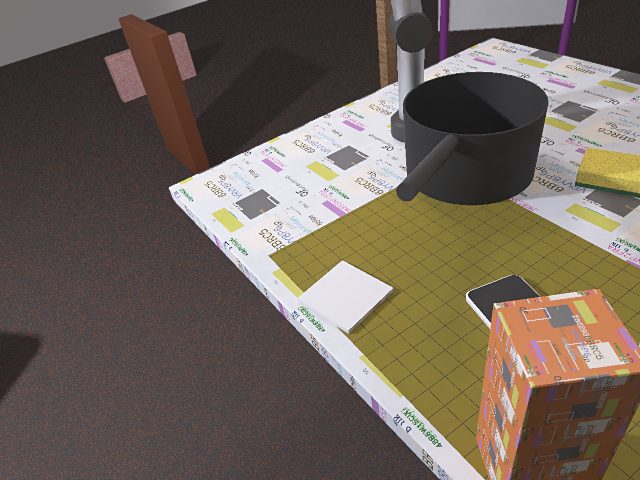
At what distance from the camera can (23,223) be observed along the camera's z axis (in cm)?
218.5

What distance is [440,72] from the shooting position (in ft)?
3.57

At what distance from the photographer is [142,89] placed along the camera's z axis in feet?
10.05

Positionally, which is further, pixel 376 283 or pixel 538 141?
pixel 538 141

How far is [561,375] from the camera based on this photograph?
30.3 centimetres

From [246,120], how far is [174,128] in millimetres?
526

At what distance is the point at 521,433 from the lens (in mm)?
334

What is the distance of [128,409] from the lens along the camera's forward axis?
1.40 m

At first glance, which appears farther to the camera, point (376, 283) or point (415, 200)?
point (415, 200)

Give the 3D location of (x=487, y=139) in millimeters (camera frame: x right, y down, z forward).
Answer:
(217, -130, 659)

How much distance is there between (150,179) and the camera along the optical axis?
91.53 inches

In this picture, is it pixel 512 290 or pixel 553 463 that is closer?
pixel 553 463

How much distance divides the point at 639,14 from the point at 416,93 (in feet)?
10.05

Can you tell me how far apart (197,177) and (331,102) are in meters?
1.91

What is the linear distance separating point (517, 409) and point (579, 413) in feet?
0.12

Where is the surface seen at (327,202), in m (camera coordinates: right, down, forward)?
(0.012, -0.058, 0.785)

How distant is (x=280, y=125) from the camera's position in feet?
8.40
